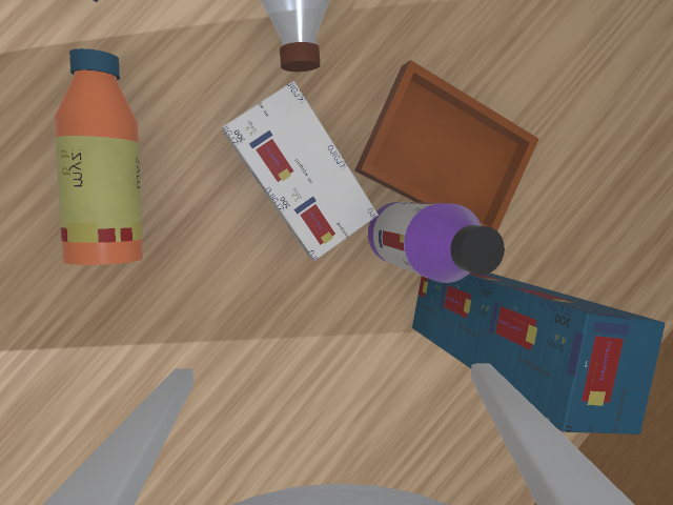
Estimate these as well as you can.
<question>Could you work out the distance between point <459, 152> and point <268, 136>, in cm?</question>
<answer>17.8</answer>
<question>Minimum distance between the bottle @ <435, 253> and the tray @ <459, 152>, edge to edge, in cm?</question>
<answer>0.4</answer>
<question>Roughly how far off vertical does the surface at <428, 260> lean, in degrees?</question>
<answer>29</answer>
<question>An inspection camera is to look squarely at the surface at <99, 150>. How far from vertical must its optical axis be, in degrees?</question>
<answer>14</answer>
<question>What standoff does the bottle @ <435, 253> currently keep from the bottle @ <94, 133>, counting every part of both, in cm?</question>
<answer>18.4</answer>
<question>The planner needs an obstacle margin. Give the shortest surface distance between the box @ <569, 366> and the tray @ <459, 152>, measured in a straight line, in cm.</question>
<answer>3.2</answer>
